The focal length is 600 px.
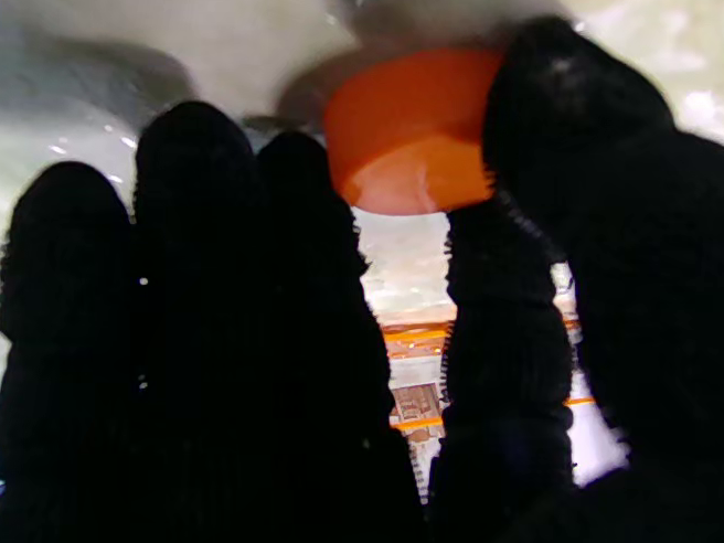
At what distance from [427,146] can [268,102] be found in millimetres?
27

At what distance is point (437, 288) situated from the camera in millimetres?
257

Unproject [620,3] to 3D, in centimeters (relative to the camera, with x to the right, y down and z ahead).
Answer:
(3.4, -3.5, 7.9)

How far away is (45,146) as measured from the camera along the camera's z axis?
94mm

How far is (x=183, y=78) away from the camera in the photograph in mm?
83

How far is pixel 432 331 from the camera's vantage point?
1.150 ft

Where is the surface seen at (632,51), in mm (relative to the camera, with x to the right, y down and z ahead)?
(41, -33, 91)

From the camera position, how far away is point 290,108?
0.332 feet

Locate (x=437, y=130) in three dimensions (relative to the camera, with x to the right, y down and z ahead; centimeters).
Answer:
(1.1, -2.1, 8.9)

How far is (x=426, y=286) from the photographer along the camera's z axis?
0.816 ft

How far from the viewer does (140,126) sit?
0.304ft

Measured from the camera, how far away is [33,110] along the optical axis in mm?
84

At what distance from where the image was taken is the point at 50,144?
9.4 centimetres
